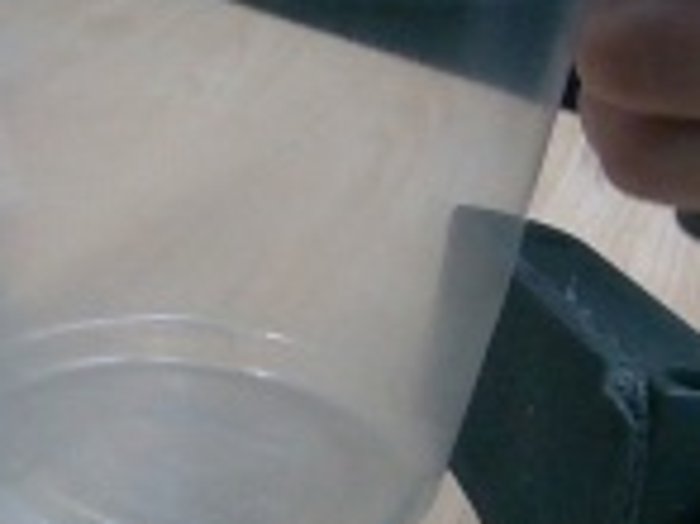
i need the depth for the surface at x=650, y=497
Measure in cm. 8.3cm
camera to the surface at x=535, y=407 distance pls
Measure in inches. 3.7in
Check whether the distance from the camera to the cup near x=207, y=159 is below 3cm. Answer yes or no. no
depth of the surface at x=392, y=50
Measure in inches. 2.8in
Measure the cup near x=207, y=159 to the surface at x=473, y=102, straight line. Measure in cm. 1.9cm
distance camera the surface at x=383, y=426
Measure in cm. 8.7cm
